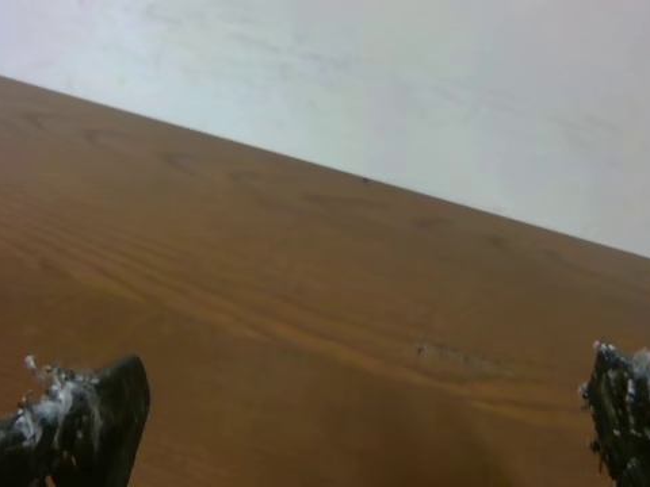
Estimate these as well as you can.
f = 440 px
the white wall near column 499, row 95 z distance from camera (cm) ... 49.8
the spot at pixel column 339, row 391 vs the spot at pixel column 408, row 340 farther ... spot at pixel column 408, row 340
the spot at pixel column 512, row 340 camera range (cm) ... 37.5
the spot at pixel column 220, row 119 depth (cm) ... 60.7
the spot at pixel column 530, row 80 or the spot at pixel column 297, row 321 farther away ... spot at pixel column 530, row 80
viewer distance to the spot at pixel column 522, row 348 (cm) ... 36.6
